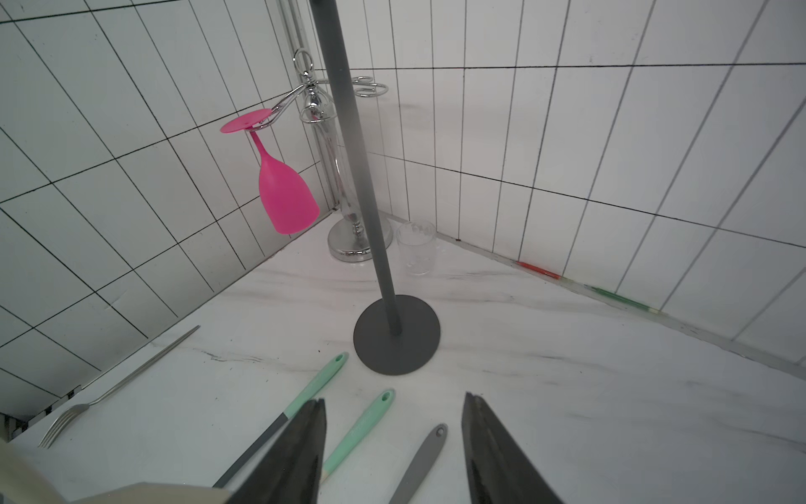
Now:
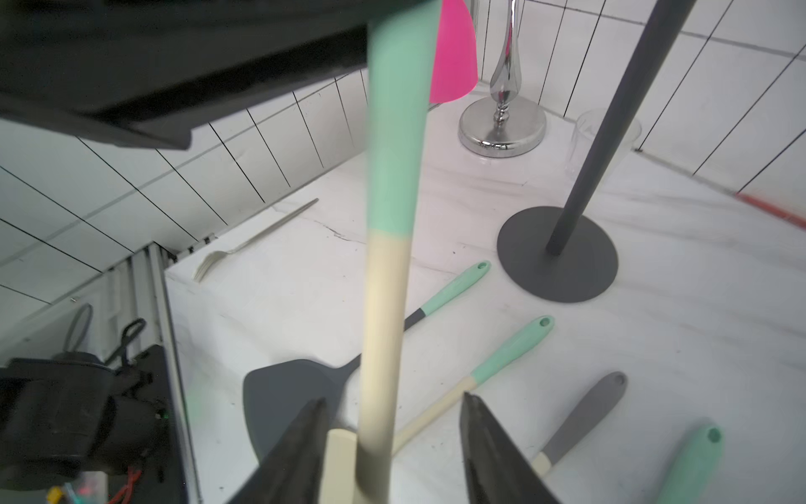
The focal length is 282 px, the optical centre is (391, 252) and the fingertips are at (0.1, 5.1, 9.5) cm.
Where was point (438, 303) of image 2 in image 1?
[300, 404]
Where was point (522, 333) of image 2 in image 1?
[367, 412]
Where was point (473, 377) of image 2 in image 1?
[325, 467]
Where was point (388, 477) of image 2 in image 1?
out of view
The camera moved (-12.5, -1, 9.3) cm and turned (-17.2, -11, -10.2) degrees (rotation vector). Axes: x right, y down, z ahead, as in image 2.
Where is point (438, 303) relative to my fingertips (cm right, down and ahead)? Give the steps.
Same point in image 1: (300, 404)
Lens distortion: small
Corrected for the turn = (300, 404) rotated by (17.2, 11, 10.2) degrees = (348, 293)
Disparity in x = 348 − 438 = -90 px
Pixels from centre = 348 − 391 = -43 px
Depth = (focal length × move right − pixels from centre × move ahead) / disparity = (282 × (-12.5) − (-43) × 9.3) / (-90) = (-3525 − (-399.9)) / (-90) = -3125.1 / (-90) = 34.7 cm
Right of the camera ≈ 5.8 cm
Down from the camera ≈ 5.9 cm
Offset = (right, down, depth) − fingertips = (5.8, 5.9, 34.7) − (0.1, 5.1, 9.5) = (5.7, 0.8, 25.2) cm
If I closed now, would that point be between the fingertips? no
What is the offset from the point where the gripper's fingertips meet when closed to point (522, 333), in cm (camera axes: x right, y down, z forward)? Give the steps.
Same point in image 1: (367, 412)
Lens distortion: small
Corrected for the turn = (367, 412) rotated by (17.2, 11, 10.2) degrees = (403, 312)
Disparity in x = 403 − 522 = -119 px
Pixels from centre = 403 − 391 = 12 px
Depth = (focal length × move right − pixels from centre × move ahead) / disparity = (282 × (-12.5) − 12 × 9.3) / (-119) = (-3525 − 111.6) / (-119) = -3636.6 / (-119) = 30.6 cm
Right of the camera ≈ 14.1 cm
Down from the camera ≈ 8.2 cm
Offset = (right, down, depth) − fingertips = (14.1, 8.2, 30.6) − (0.1, 5.1, 9.5) = (14.0, 3.1, 21.1) cm
If I closed now, would that point be between the fingertips? no
